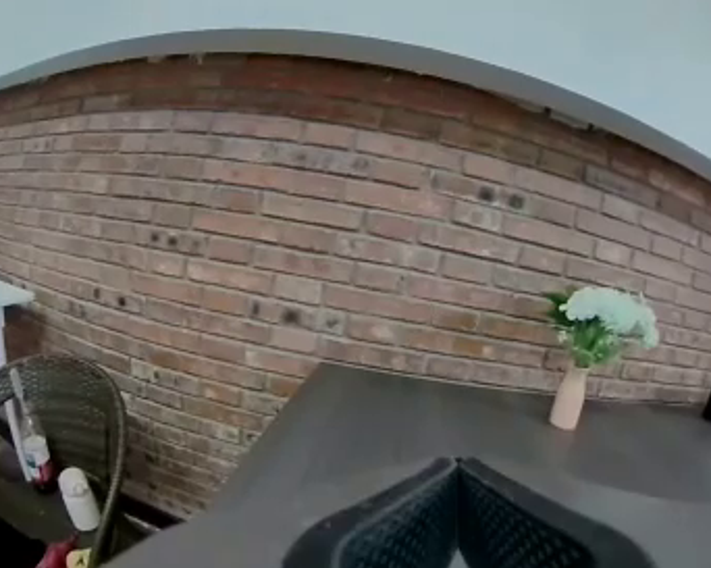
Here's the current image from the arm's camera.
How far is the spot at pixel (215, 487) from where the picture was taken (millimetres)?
832 mm.

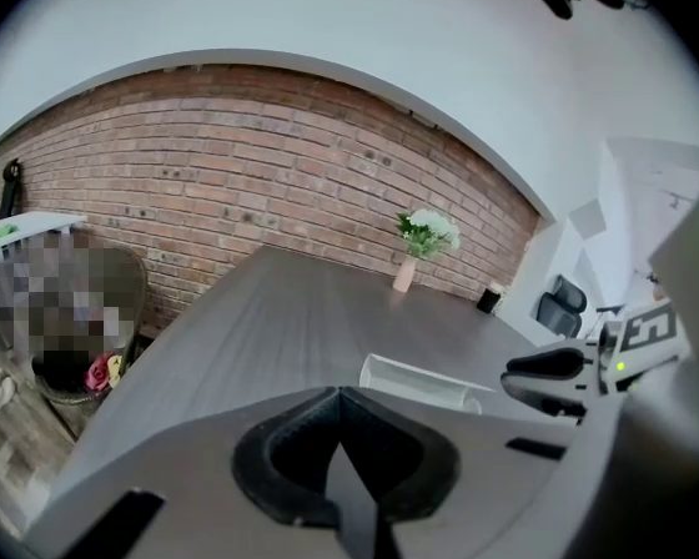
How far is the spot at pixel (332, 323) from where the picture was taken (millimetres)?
327 mm.

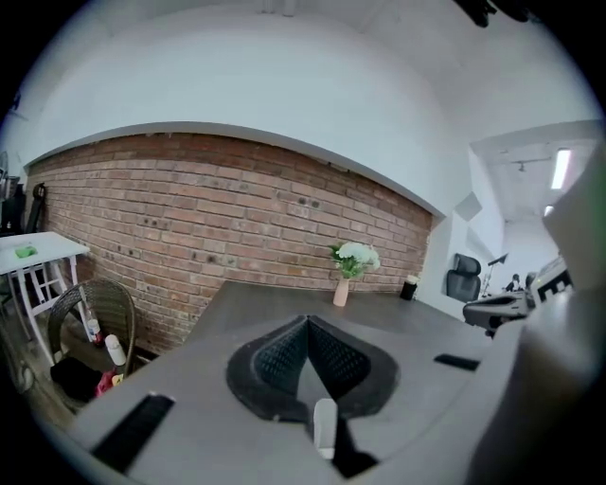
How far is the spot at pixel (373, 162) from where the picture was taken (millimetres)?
612 mm.

